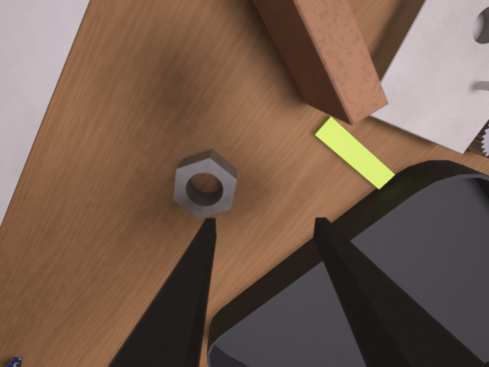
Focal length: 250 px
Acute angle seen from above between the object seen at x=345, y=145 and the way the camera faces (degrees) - 48 degrees
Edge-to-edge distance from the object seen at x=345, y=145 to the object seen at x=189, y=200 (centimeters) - 5.7 cm
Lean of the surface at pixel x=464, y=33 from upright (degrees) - 90 degrees
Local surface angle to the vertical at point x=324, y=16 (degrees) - 90 degrees
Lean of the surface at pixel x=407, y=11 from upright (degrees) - 0 degrees
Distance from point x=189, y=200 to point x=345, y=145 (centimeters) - 11.0 cm
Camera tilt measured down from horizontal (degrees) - 65 degrees
